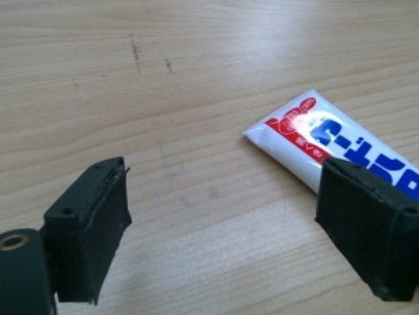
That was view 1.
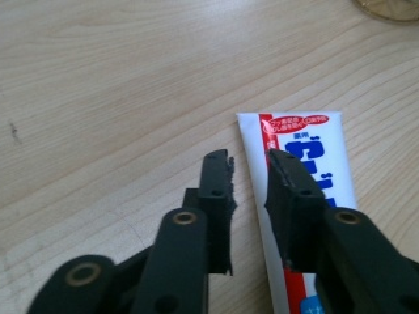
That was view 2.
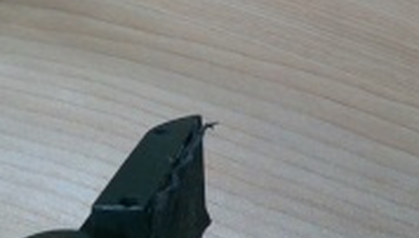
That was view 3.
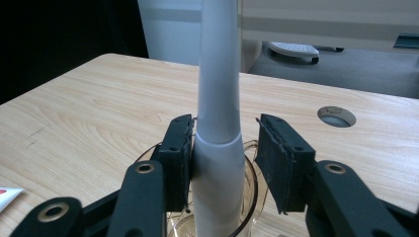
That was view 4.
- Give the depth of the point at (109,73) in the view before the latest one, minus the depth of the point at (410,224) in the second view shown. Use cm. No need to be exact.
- 5 cm
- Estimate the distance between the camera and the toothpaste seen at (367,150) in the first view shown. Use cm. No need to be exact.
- approx. 16 cm
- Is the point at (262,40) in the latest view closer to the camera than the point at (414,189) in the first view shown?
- no
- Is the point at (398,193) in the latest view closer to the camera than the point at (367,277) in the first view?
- no
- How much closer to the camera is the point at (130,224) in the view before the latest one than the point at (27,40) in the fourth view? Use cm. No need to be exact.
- 92 cm
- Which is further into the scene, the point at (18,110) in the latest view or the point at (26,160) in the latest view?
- the point at (18,110) in the latest view
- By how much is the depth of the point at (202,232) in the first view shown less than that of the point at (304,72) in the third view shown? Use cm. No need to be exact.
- 3 cm
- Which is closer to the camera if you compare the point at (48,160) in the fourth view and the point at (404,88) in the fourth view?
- the point at (48,160) in the fourth view
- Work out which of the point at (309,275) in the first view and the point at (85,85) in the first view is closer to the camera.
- the point at (309,275) in the first view
